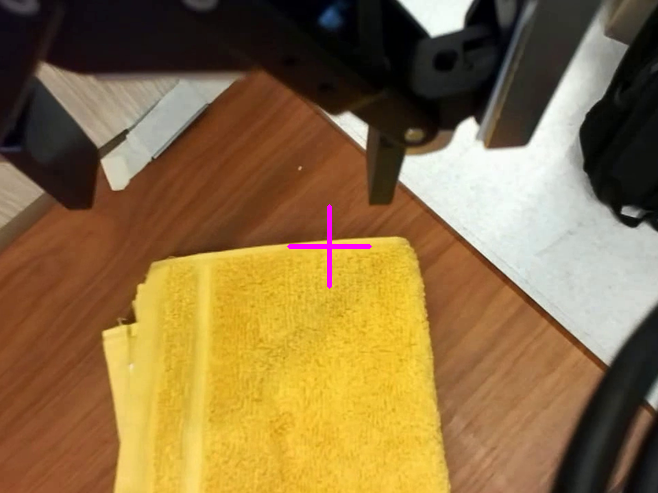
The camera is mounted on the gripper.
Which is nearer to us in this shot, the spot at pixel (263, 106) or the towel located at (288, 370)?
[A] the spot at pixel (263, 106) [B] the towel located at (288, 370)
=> B
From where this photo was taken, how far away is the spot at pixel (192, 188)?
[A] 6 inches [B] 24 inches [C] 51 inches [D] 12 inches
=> D
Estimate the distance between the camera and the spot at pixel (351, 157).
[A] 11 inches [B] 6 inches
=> A
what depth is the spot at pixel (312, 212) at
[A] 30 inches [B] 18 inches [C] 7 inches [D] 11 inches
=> D
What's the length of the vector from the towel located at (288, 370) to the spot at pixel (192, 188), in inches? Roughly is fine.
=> 5 inches
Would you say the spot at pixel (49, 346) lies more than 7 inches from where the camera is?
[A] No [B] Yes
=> B
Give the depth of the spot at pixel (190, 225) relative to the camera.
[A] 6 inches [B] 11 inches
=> B
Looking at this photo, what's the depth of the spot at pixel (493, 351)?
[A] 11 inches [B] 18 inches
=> A
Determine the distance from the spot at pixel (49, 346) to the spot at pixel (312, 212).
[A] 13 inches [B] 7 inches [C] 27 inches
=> B
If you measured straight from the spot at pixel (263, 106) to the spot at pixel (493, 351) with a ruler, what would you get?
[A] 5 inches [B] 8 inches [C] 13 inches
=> B
